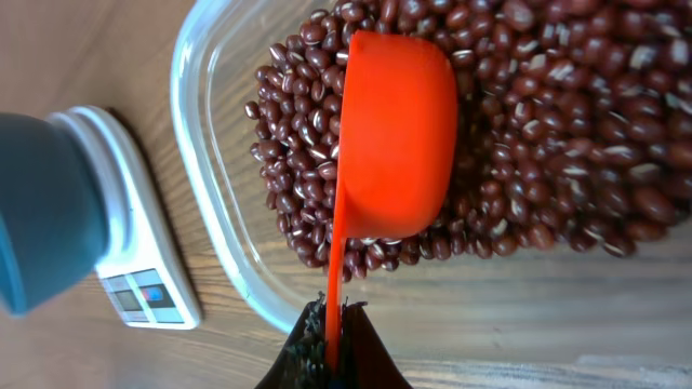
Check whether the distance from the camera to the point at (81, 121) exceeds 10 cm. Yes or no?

yes

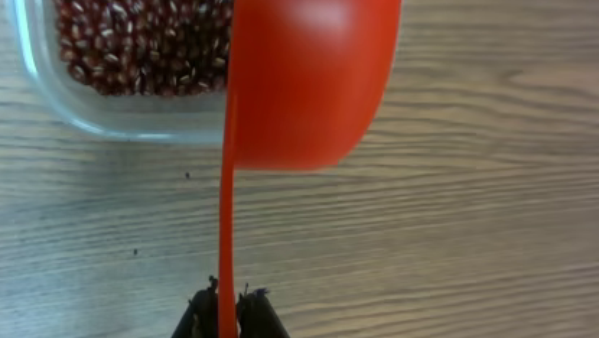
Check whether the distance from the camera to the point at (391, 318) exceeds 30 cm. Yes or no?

yes

